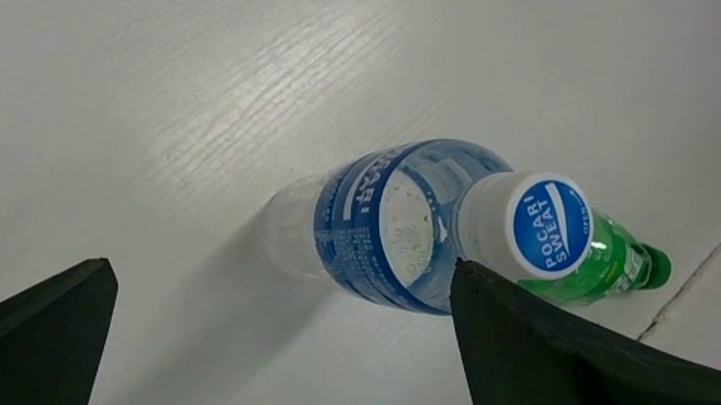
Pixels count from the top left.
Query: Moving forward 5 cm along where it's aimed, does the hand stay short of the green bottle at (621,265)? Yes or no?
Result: yes
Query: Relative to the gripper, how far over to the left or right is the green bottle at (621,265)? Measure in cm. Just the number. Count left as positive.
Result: -19.6
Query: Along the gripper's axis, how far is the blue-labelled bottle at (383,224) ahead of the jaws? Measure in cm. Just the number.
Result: 3.8
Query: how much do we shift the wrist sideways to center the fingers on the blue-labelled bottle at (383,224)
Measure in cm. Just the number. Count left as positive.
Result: -3.3
